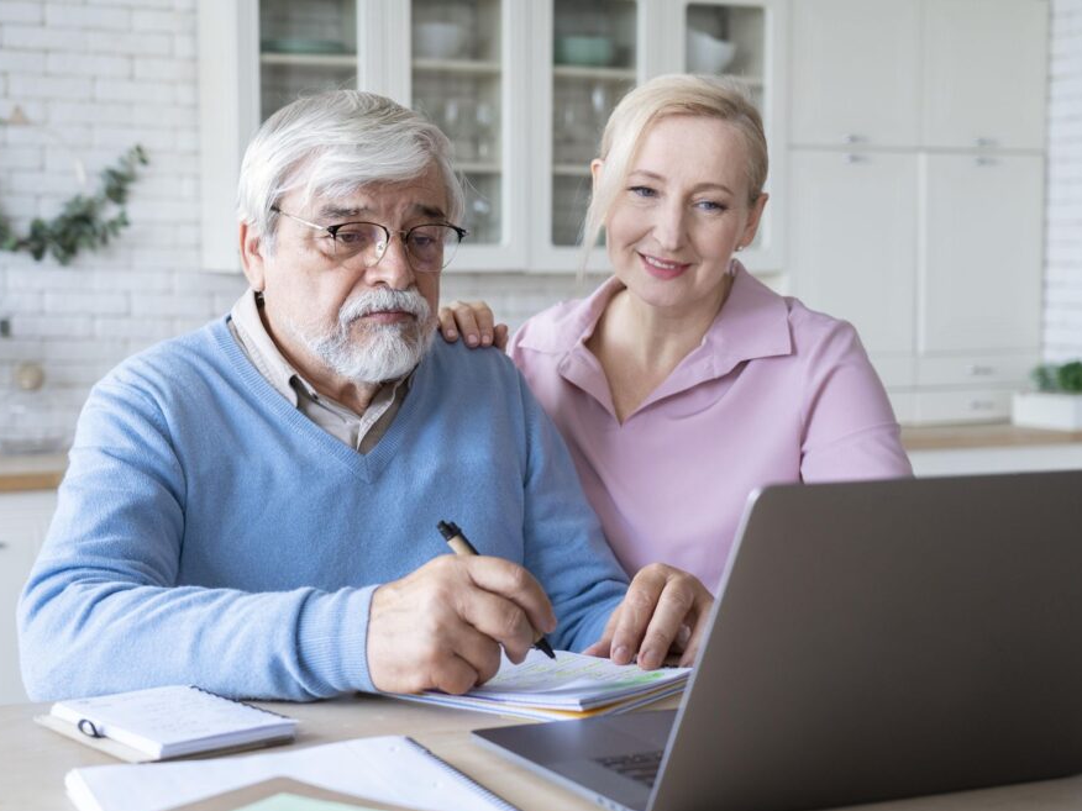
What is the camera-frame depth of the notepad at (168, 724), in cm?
130.8
